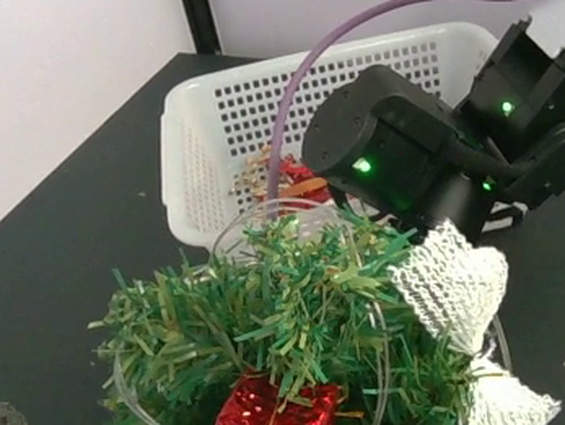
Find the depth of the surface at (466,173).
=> approximately 36.3 cm
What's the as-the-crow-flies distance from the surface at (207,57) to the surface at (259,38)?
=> approximately 8.9 cm
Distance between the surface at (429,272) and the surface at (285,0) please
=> approximately 78.5 cm
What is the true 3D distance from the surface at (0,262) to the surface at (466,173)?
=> approximately 51.9 cm
